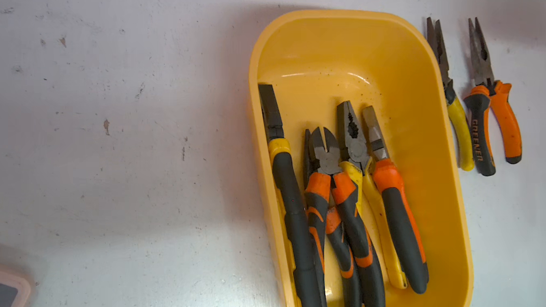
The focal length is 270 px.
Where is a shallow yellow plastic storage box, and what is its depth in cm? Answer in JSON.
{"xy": [330, 57], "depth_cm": 24.6}
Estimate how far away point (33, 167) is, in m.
0.186
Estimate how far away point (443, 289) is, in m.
0.240
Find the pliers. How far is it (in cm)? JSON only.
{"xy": [489, 93], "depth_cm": 31.7}
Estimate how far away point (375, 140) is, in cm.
25.2
